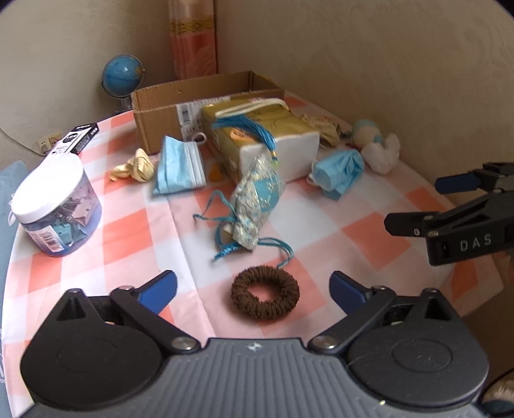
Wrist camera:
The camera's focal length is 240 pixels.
1. If the two objects were actually the same size, which would look bigger in the image, the brown hair scrunchie or the globe?
the brown hair scrunchie
2. To focus on the globe instead of the brown hair scrunchie, should a photographer set the lens nearer or farther?
farther
3. Which thirds line would the globe have to cross the centre of the frame to reach: left or right?
right
4. If the globe were spun around to face directly away from the brown hair scrunchie, which side of the picture would it be facing, left or right?
left
